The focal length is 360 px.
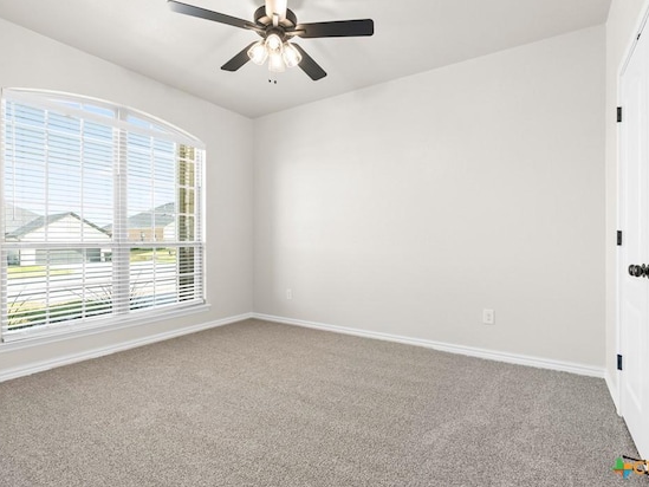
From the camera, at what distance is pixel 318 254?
14.0 ft

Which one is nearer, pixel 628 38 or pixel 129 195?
pixel 628 38

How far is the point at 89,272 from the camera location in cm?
333

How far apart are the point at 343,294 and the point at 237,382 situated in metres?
1.68

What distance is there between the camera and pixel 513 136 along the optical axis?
3024mm

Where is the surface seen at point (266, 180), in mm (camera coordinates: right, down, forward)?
(-743, -818, 4737)

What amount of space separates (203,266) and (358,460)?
310 centimetres

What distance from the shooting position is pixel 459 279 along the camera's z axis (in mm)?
3310

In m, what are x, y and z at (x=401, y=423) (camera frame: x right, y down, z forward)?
(0.44, 1.02, 2.05)

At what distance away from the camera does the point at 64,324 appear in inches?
124

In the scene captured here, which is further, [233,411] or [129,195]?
[129,195]

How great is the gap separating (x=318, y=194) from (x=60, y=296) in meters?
2.63

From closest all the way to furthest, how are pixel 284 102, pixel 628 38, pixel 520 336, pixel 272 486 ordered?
pixel 272 486, pixel 628 38, pixel 520 336, pixel 284 102

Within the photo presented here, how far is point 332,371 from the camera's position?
2.88 metres

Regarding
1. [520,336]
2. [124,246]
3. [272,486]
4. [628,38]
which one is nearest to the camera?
[272,486]

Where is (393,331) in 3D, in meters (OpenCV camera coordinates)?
(0.70, 0.90, 3.70)

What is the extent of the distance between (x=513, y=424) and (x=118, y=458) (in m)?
2.06

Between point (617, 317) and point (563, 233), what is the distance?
826 millimetres

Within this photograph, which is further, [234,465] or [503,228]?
[503,228]

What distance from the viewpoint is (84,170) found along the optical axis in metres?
3.27

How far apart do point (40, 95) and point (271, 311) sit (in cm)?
313

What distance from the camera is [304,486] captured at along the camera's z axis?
156 centimetres

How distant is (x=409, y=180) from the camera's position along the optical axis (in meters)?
3.58
